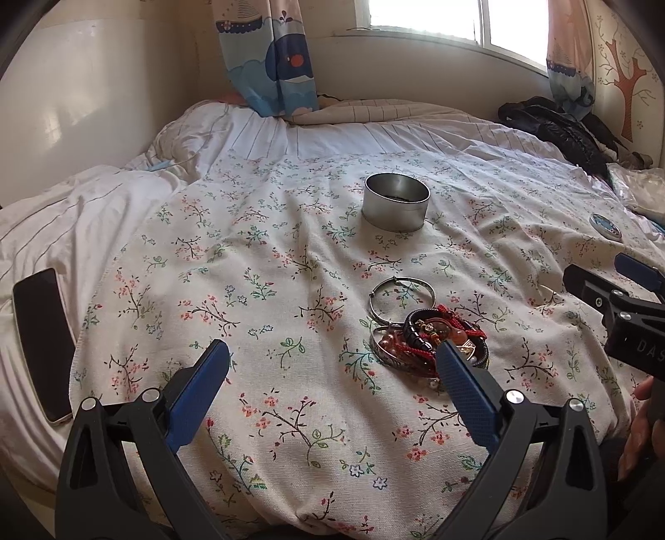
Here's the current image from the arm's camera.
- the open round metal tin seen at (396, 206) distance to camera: 324mm.
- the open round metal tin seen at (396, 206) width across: 92mm.
